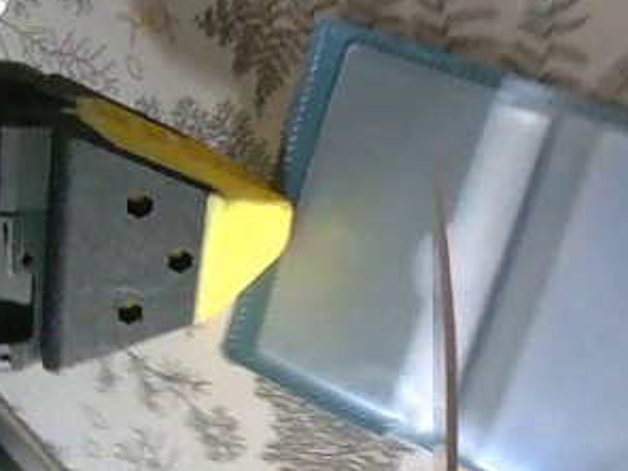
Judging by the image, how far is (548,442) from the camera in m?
0.20

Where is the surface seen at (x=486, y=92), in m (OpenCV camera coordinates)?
(0.046, -0.038, 0.216)

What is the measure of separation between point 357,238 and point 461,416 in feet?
0.19

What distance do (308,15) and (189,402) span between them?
12.8 cm

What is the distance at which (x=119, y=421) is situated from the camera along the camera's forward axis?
0.967 feet

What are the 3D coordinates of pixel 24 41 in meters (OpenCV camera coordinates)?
(-0.101, -0.069, 0.312)

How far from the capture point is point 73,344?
20.7 cm

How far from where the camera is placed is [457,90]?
22.0 centimetres

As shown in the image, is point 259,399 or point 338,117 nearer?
point 338,117

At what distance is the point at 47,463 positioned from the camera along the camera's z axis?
31.5 cm

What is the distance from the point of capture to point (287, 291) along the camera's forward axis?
0.25 meters

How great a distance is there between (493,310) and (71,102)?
0.12 meters

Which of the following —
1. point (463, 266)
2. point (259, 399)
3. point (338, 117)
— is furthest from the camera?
point (259, 399)

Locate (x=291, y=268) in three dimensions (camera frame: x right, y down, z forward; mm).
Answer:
(-6, 10, 252)

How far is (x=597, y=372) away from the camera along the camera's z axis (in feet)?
0.64

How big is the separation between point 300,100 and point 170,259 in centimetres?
6.8

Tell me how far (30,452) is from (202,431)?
8.3 cm

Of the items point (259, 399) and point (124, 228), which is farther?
point (259, 399)

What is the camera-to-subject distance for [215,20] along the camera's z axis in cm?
26.6

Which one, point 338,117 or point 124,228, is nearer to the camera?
point 124,228

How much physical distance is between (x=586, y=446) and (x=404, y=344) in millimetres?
57

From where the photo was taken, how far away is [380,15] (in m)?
0.23

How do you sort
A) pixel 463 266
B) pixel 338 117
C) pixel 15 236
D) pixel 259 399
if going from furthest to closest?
pixel 259 399 > pixel 338 117 > pixel 463 266 > pixel 15 236
